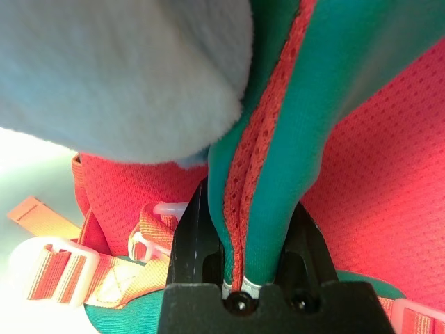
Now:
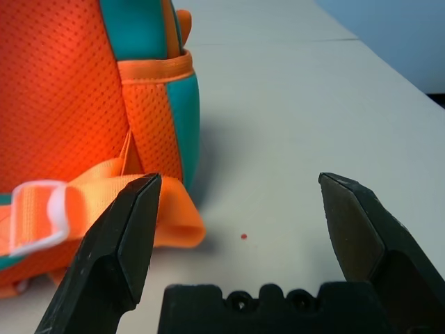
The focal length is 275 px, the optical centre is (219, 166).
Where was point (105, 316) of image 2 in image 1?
on the gripper
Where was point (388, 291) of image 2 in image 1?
on the gripper
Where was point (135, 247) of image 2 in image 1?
on the gripper
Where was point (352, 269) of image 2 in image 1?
on the gripper
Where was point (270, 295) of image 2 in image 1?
on the gripper
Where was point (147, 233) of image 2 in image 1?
on the gripper
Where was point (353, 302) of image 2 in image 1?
on the gripper
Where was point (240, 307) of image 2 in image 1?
on the gripper
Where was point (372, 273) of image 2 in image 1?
on the gripper
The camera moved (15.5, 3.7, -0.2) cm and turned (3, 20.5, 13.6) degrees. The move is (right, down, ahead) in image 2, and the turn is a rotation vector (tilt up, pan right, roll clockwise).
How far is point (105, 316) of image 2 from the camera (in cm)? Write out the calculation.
Match in image 1: it moves with the camera, so can't triangulate
Depth by eye ≈ 7.7 cm
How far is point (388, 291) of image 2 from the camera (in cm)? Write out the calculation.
Match in image 1: it moves with the camera, so can't triangulate
Depth by eye ≈ 8.0 cm
